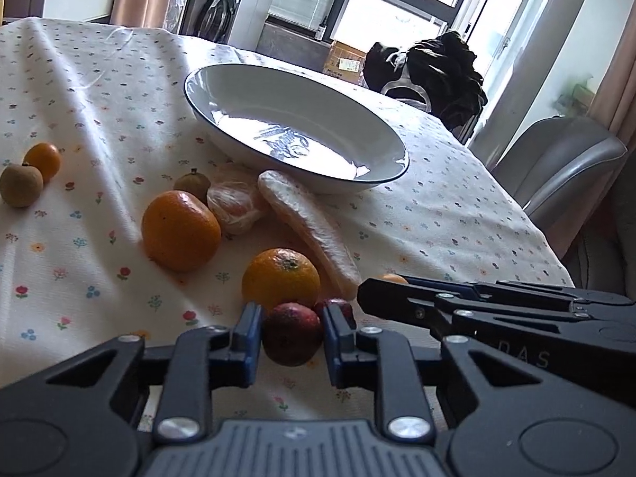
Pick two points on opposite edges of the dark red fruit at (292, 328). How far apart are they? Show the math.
Physical size ≈ 2.2 cm
Edge pixels: (292, 302), (292, 367)
Apparent size = 367 - 302 = 65 px
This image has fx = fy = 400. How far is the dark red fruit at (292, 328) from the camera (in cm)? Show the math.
Depth = focal length * physical size / apparent size = 400 * 2.2 / 65 = 13.5 cm
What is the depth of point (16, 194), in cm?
18.4
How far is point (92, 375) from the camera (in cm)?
7.8
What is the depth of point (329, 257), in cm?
22.2
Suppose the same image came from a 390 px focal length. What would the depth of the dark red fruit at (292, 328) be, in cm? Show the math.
Depth = focal length * physical size / apparent size = 390 * 2.2 / 65 = 13.2 cm
